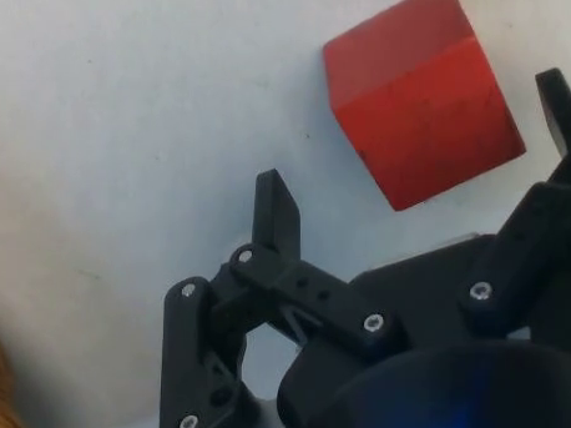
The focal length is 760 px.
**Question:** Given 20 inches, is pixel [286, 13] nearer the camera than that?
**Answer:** yep

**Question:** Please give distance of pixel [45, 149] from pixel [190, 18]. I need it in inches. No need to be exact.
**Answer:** 3 inches

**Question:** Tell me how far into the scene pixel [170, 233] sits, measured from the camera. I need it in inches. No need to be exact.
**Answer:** 13 inches

